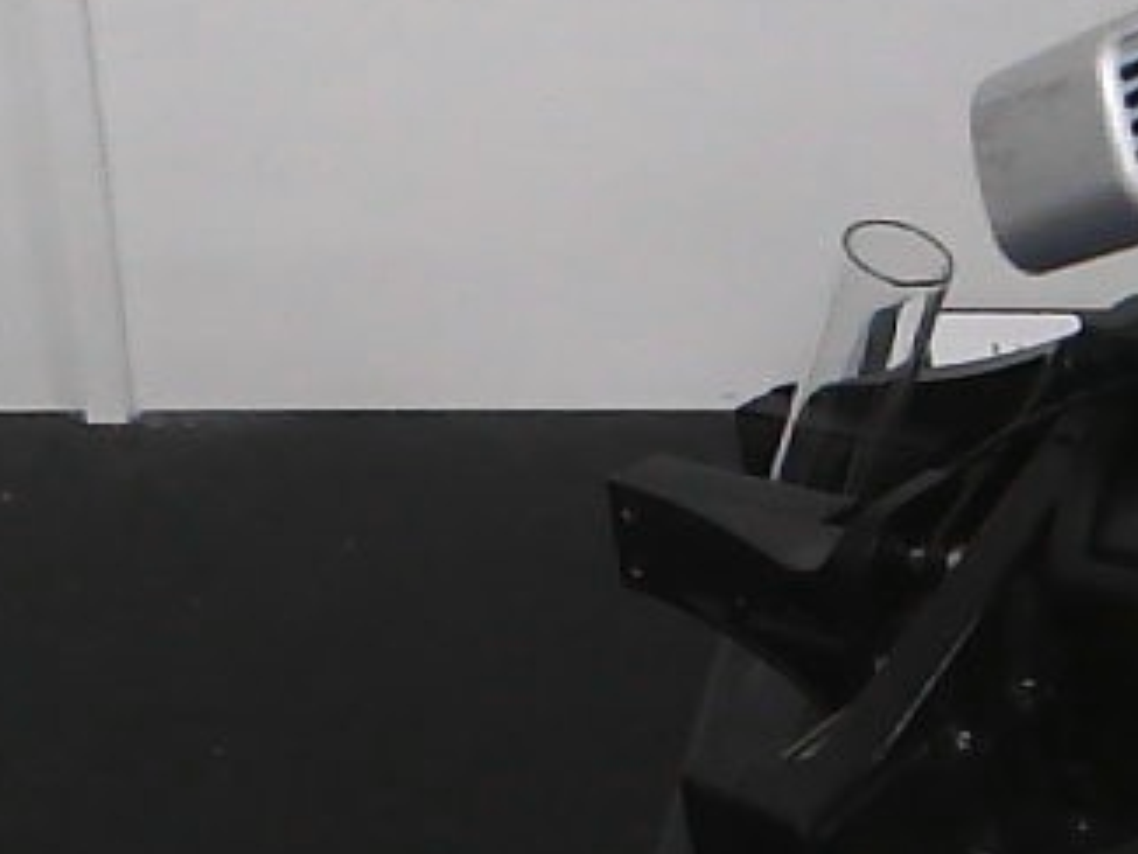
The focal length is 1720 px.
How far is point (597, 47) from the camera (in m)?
0.919
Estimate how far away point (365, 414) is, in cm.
100.2
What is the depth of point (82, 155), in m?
0.925
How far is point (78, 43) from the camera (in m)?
0.902
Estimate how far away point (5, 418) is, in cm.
100.3
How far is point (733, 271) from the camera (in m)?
0.971
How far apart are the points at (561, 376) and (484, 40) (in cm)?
20.9
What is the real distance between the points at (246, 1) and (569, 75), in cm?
17.4
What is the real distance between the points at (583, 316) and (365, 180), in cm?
14.7
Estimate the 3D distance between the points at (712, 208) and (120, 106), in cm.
32.7
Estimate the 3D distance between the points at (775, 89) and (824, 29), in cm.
4.1
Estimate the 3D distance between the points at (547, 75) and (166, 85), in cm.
20.5
